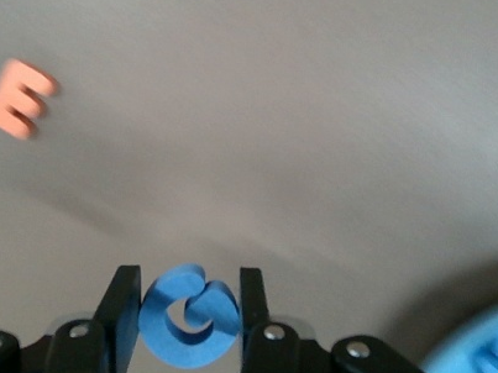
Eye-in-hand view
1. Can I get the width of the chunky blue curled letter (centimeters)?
~3.2 centimetres.
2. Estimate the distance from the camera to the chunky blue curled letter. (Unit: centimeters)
~15.6 centimetres.
